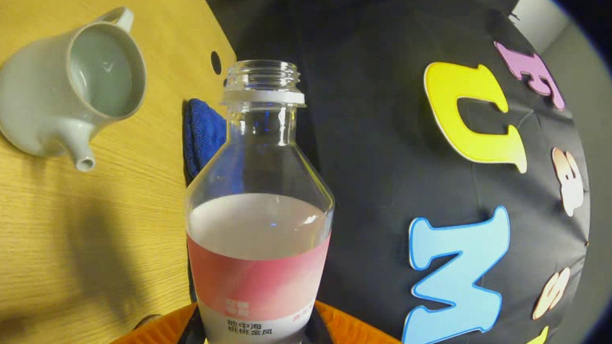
<question>Which one is closer up, point (451, 242) or point (221, 334)?</question>
<answer>Point (221, 334).</answer>
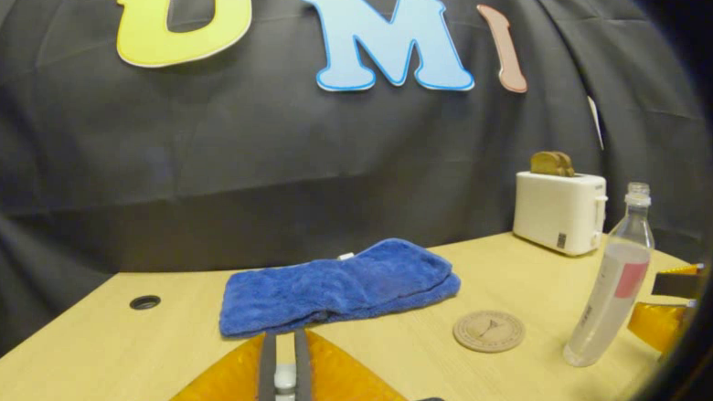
<question>Which one is closer up, point (236, 394) or point (208, 253)?</question>
<answer>Point (236, 394).</answer>
